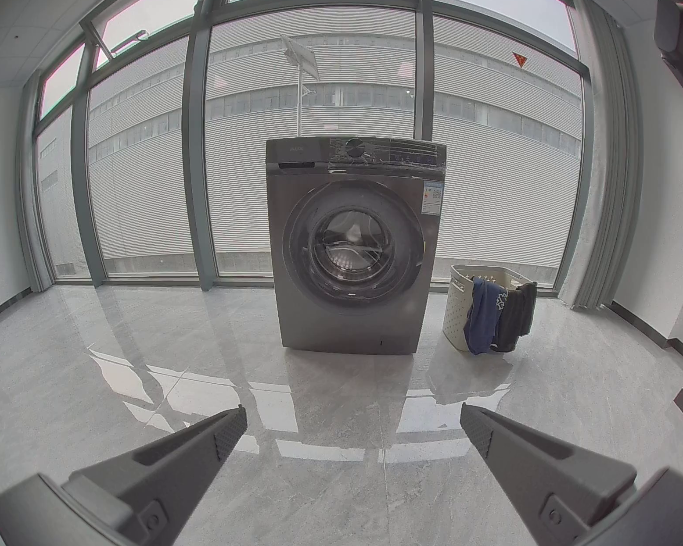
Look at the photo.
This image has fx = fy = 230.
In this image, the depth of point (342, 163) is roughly 0.684 m.
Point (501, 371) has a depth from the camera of 0.808 m.
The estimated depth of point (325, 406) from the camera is 0.692 m.
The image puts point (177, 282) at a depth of 1.639 m.
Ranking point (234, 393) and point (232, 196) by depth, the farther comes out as point (232, 196).
